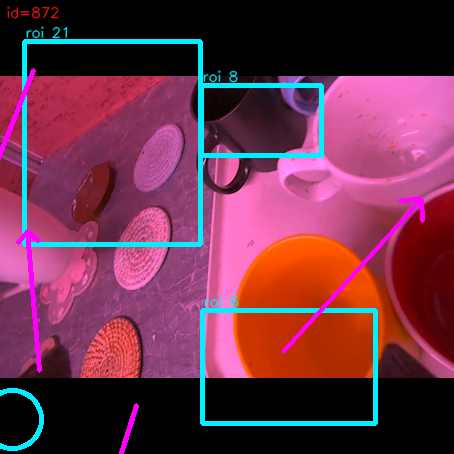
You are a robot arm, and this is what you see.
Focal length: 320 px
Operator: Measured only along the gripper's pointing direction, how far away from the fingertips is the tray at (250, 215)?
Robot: 22.3cm
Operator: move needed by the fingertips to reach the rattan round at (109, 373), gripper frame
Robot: Left 12.3cm / down 25.6cm / forward 17.3cm
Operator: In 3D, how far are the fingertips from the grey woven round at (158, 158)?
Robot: 40.9cm
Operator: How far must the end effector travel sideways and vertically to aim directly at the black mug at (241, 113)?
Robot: Right 2.2cm / up 1.9cm
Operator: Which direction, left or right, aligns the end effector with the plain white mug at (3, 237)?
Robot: Left
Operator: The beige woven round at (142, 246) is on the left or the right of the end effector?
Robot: Left
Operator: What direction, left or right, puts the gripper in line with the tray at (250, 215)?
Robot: Right
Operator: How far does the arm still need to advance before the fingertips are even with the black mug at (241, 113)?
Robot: 20.2cm
